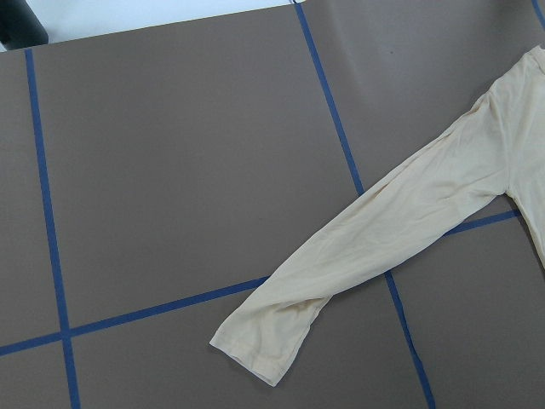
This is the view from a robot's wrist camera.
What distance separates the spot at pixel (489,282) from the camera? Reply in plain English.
The z-distance from the camera to the spot at pixel (489,282) is 0.525 meters.
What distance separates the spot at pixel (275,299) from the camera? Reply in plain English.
The z-distance from the camera to the spot at pixel (275,299) is 0.481 meters.
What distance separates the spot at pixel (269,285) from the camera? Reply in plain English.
The z-distance from the camera to the spot at pixel (269,285) is 0.491 meters.
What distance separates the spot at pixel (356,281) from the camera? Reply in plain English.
The z-distance from the camera to the spot at pixel (356,281) is 0.495 meters.
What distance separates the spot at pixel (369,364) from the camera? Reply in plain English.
The z-distance from the camera to the spot at pixel (369,364) is 0.485 meters.
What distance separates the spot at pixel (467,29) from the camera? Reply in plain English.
The z-distance from the camera to the spot at pixel (467,29) is 0.632 meters.
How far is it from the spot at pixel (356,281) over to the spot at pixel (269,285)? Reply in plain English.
In the real scene, the spot at pixel (356,281) and the spot at pixel (269,285) are separated by 0.109 meters, point to point.
